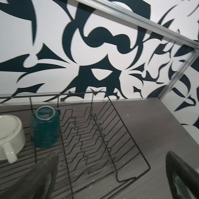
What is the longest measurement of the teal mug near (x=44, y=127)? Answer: Around 12.9 centimetres, longest side.
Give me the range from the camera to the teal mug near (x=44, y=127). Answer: Looks like 29.7 centimetres.
